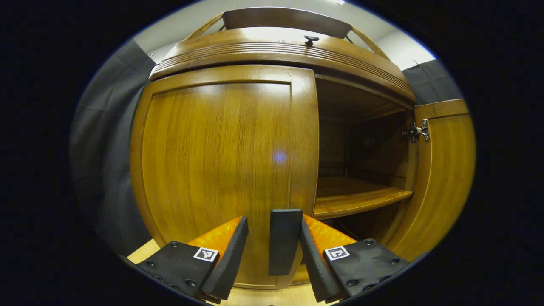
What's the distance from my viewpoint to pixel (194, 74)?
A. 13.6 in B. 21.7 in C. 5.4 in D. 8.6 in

C

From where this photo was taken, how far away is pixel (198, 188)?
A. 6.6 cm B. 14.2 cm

B

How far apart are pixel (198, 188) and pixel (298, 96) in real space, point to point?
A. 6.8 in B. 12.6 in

A

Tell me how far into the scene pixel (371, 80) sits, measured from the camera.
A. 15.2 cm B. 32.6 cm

A

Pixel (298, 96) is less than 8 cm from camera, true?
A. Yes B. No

B

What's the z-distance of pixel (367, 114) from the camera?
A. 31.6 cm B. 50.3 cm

A

